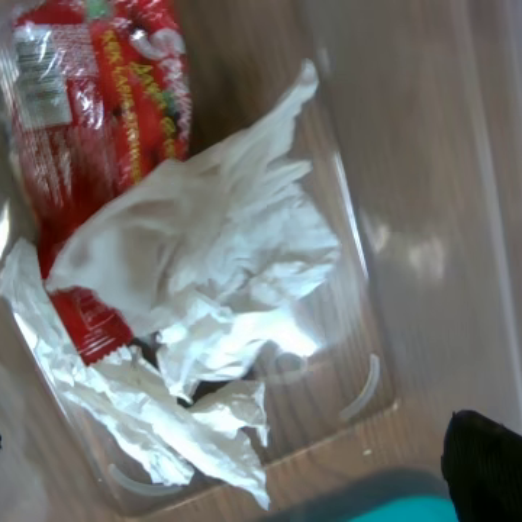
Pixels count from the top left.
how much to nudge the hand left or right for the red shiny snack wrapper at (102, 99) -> I'd say 0.042 meters to the left.
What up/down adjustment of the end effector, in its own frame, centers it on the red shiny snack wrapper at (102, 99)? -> The gripper should go 0.051 meters up.
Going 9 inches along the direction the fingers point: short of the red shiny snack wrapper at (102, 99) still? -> No
